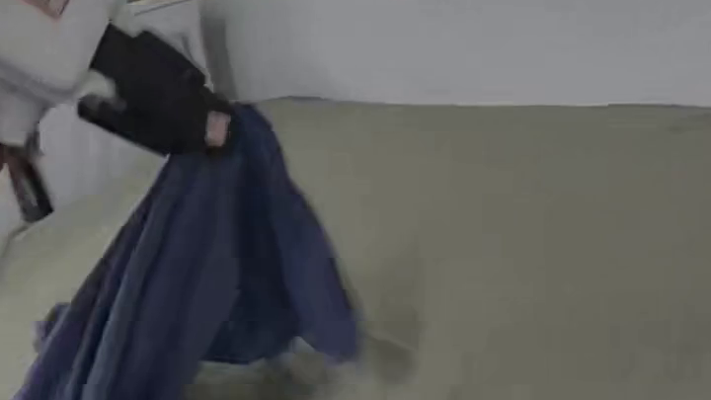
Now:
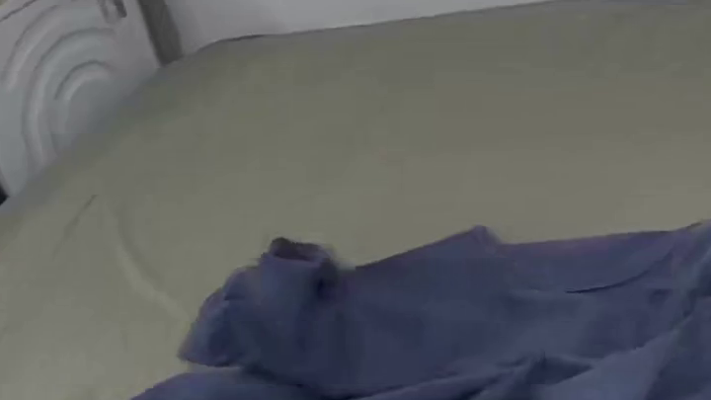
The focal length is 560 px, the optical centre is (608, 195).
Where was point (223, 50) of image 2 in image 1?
[283, 106]
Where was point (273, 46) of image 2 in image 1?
[332, 112]
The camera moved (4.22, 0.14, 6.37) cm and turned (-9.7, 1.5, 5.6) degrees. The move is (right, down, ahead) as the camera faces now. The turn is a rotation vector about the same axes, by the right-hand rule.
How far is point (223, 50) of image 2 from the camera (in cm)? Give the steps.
Same point in image 1: (283, 106)
Lens distortion: too large to triangulate
Depth: about 109.9 cm
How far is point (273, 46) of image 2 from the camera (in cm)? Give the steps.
Same point in image 1: (332, 112)
Lens distortion: too large to triangulate
Depth: about 105.5 cm
